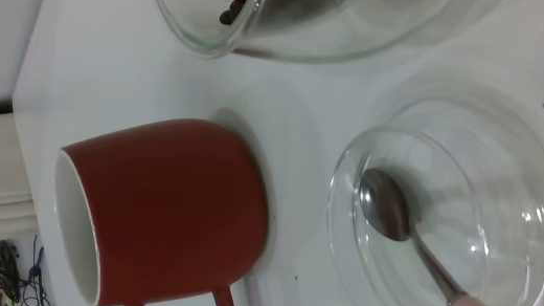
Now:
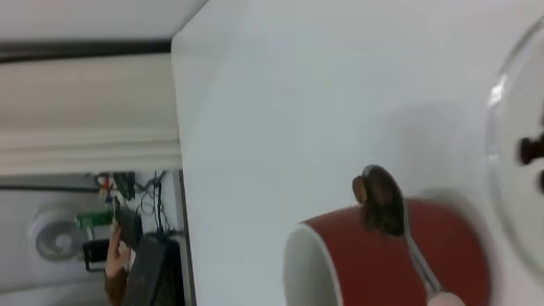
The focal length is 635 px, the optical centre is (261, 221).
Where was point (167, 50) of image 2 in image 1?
[9, 111]
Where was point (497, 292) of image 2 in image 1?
[272, 190]
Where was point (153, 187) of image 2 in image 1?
[33, 276]
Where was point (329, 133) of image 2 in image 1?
[132, 113]
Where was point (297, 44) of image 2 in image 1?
[96, 39]
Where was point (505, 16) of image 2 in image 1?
out of view
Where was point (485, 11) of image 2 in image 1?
out of view
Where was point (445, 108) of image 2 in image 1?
hidden
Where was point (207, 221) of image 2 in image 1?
[65, 271]
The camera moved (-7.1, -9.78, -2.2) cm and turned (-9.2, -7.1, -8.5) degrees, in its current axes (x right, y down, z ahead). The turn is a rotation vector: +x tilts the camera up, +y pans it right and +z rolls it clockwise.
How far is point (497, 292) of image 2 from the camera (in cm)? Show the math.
In image 1: (272, 190)
Lens distortion: small
Corrected for the turn = (272, 190) rotated by (9.2, 7.1, 8.5) degrees = (365, 93)
Shift in y = 93 - 292 = -199 px
Pixels from centre = 93 - 221 = -128 px
Depth = (focal length * move down - pixels from centre * move ahead) / shift = (635 * (-9.78) - (-128) * (-2.2)) / (-199) = (-6210.3 - 281.6) / (-199) = -6491.9 / (-199) = 32.6 cm
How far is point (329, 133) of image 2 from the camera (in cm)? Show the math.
In image 1: (132, 113)
Lens distortion: small
Corrected for the turn = (132, 113) rotated by (9.2, 7.1, 8.5) degrees = (234, -6)
Shift in y = -6 - 133 = -139 px
Pixels from centre = -6 - 221 = -227 px
Depth = (focal length * move down - pixels from centre * move ahead) / shift = (635 * (-9.78) - (-227) * (-2.2)) / (-139) = (-6210.3 - 499.4) / (-139) = -6709.7 / (-139) = 48.3 cm
